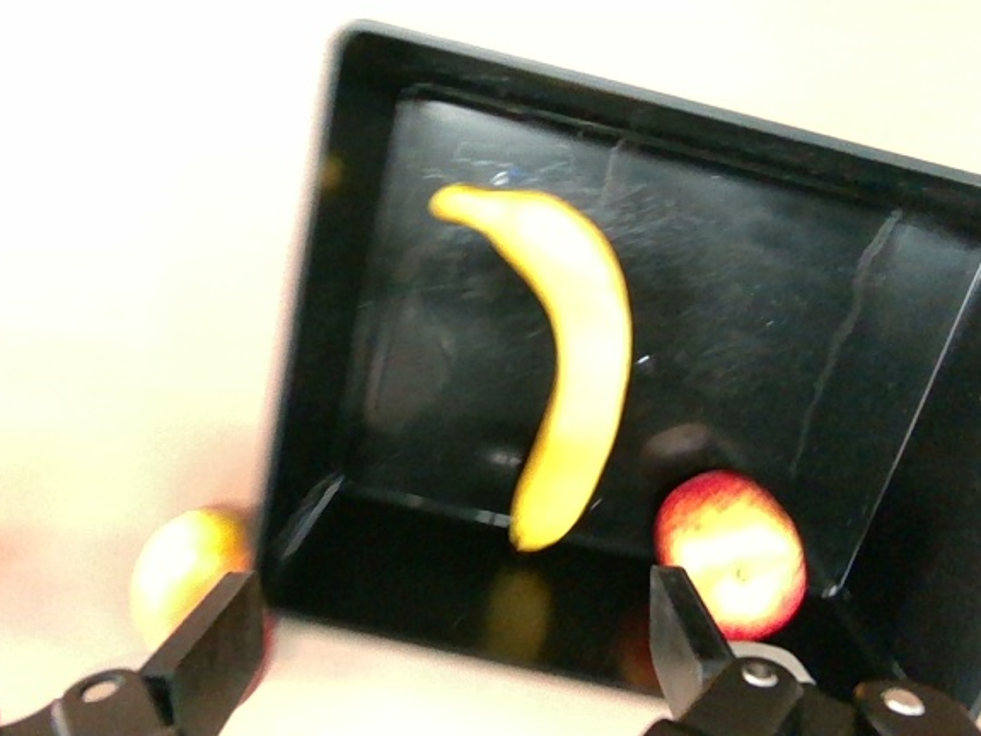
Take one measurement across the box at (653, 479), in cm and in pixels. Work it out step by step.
Physical size ≈ 24.1 cm
Edge pixels: (610, 682), (733, 113)
Apparent size = √((733 − 610)² + (682 − 113)²) = 582 px
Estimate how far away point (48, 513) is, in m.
0.38
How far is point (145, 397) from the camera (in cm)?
36.1
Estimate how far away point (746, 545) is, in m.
0.31
